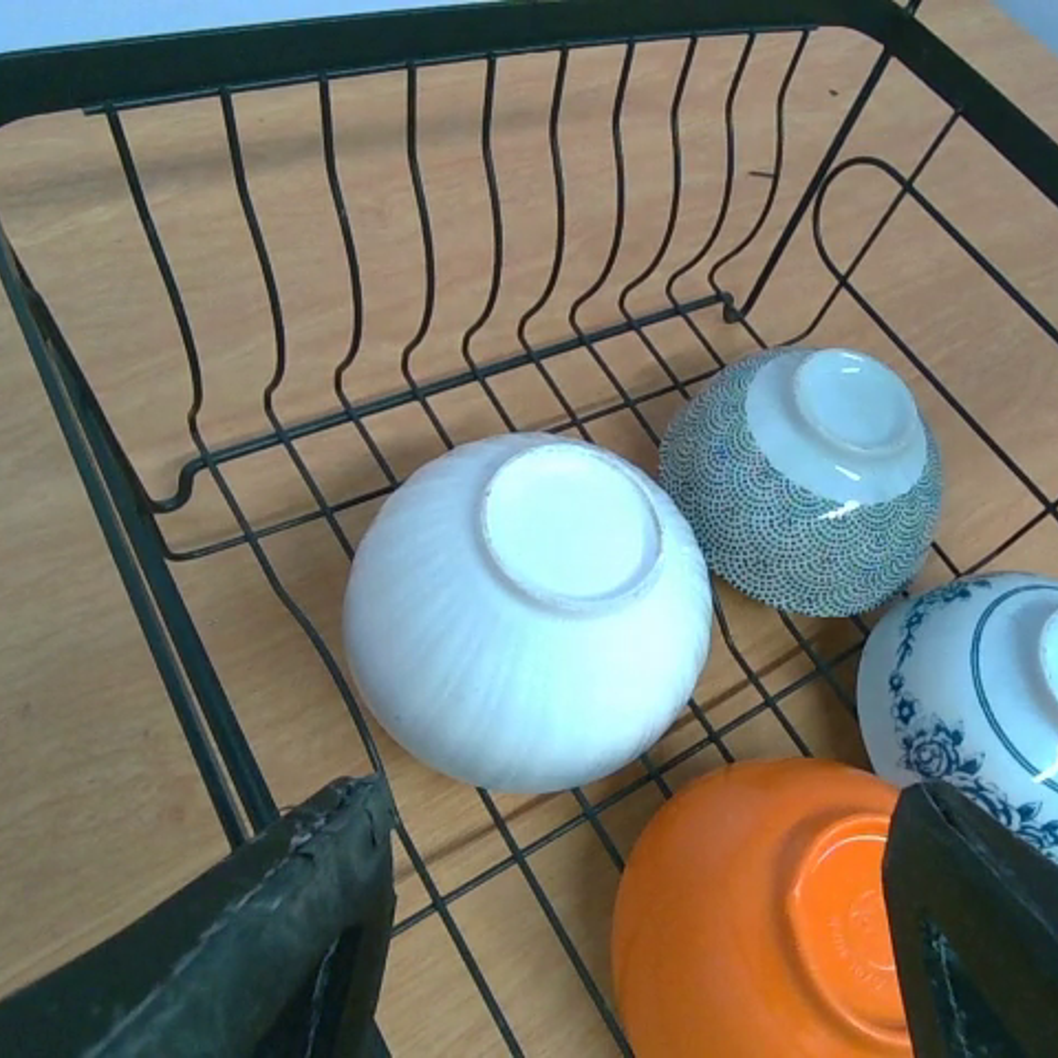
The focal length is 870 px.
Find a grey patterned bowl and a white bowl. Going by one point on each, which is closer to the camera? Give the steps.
Grey patterned bowl: pixel (801, 468), depth ≈ 29.9 cm
White bowl: pixel (525, 607), depth ≈ 23.3 cm
Depths: 23.3 < 29.9
Answer: white bowl
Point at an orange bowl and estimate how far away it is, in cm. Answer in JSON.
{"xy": [752, 935], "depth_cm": 21.6}
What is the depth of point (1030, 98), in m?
0.66
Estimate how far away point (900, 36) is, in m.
0.32
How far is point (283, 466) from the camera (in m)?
0.33
